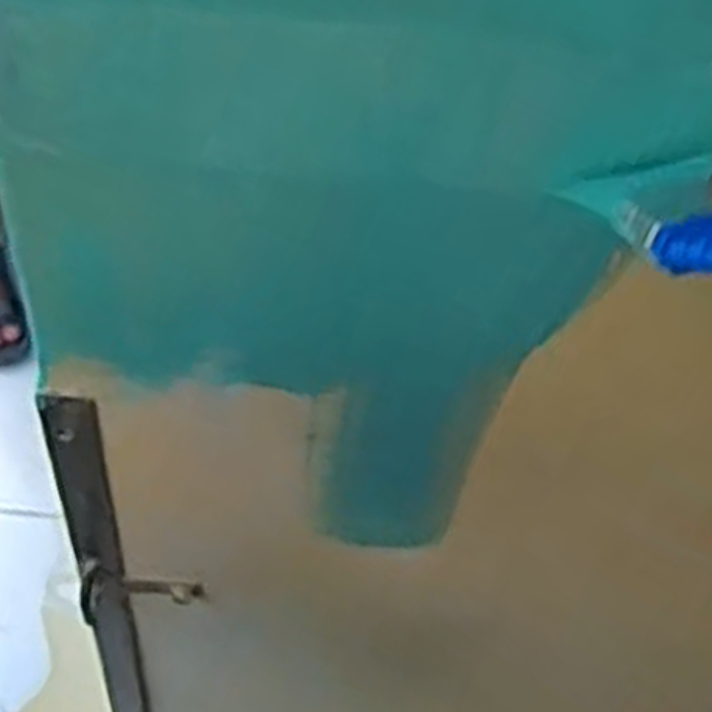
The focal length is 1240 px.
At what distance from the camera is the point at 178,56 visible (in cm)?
42.5

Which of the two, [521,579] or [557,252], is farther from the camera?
[521,579]

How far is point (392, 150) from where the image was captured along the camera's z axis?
0.47 m

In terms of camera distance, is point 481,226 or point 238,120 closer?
point 238,120

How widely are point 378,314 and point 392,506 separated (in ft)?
0.66

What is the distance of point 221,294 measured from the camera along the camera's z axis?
1.826 feet

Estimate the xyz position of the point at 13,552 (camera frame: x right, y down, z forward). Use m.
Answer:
(-0.454, 0.260, 1.632)

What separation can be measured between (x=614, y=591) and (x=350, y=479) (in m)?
0.29

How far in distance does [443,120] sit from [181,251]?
13.9cm

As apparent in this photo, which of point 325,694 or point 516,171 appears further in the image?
point 325,694

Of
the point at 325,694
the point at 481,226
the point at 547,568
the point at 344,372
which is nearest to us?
the point at 481,226

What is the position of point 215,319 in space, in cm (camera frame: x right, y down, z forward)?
(-6.6, -1.7, 57.8)

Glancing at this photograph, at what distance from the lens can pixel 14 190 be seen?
49.5 cm

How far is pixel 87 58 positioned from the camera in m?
0.43

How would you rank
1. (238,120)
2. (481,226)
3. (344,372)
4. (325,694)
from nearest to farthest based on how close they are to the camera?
(238,120) < (481,226) < (344,372) < (325,694)

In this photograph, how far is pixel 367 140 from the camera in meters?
0.47

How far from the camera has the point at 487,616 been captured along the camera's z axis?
0.94 metres

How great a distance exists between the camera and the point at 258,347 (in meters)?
0.60

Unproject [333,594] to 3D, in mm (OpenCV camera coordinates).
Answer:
(-18, 168, 907)

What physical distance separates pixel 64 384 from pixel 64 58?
251mm

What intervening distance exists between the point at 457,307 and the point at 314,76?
0.539 feet

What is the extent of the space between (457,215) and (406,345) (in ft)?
0.35

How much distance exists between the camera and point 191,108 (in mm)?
449
